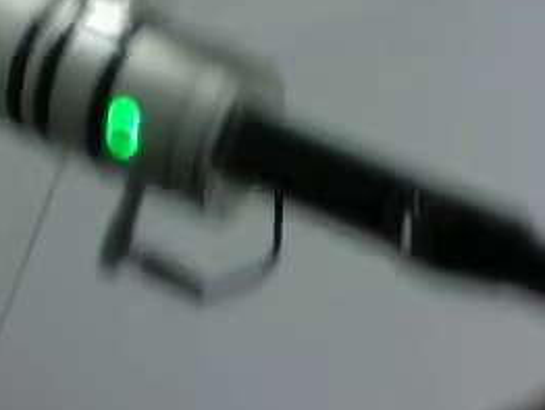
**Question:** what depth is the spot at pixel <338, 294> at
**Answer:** 82.2 cm.

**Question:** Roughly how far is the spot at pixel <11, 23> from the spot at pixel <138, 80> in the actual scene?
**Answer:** 5.2 cm.

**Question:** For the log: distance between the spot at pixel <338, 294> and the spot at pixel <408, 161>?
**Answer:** 10.6 cm.

